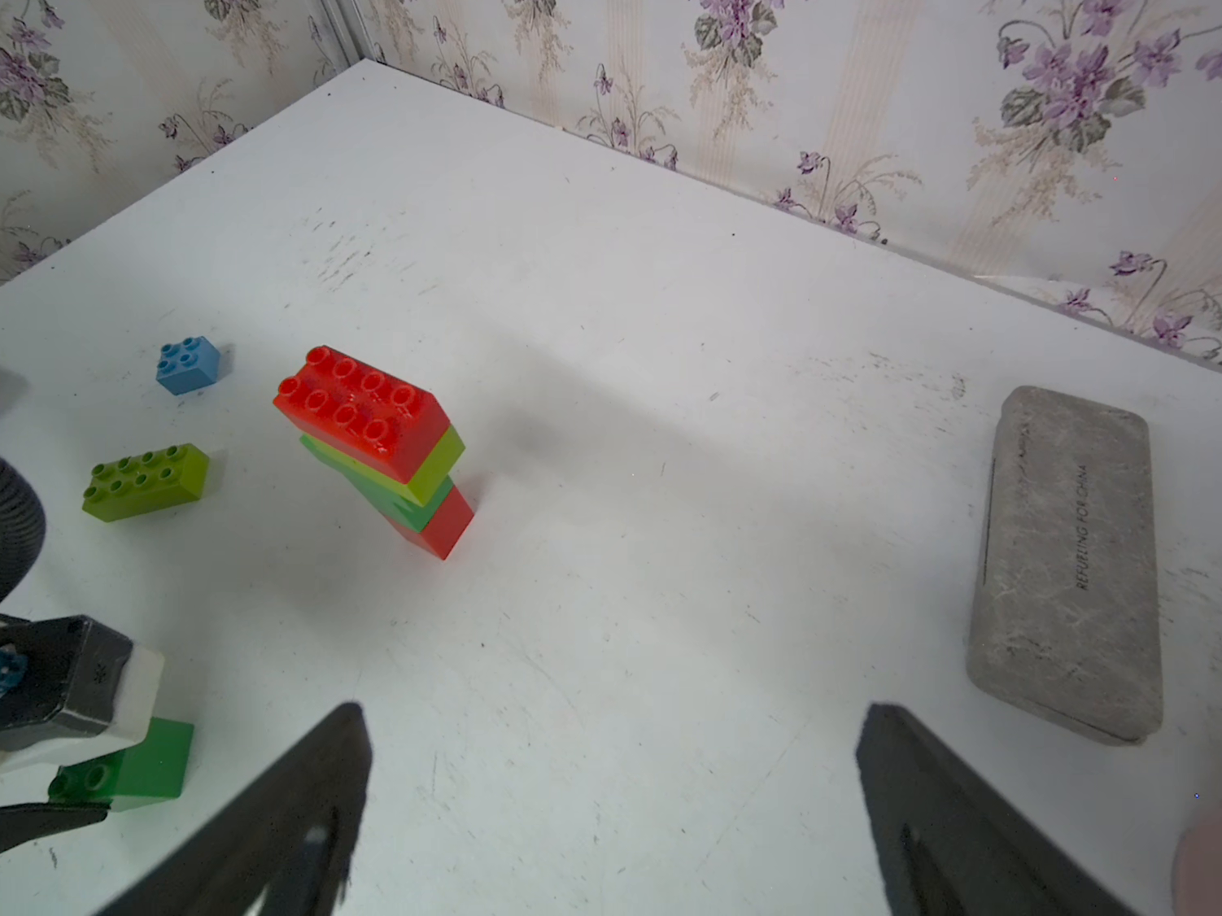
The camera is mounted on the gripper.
Question: Want the lime brick located at (142, 483) farther from the image centre? Push it from which side, left or right?
Answer: Right

Question: Does nudging the small blue brick located at (186, 368) on its left side, as the camera sees it, move it closer or farther, relative to the grey block located at (1065, 619)?
Answer: Closer

Question: Turn the image a quarter turn counterclockwise. Which of the small blue brick located at (186, 368) or the grey block located at (1065, 619) would then be further right?
Answer: The grey block

Question: A person stands opposite the camera, facing it. Is 'reach right from the lime brick located at (142, 483)' the right advice for getting the grey block located at (1065, 619)?
Answer: No

Question: Rejecting the object shown lower in the frame, which of the small blue brick located at (186, 368) or the grey block located at (1065, 619) would be chosen?
Answer: The small blue brick

Question: One statement says the small blue brick located at (186, 368) is right of the image centre; another says it is left. Which should be accepted, the second or the first?
Answer: The second

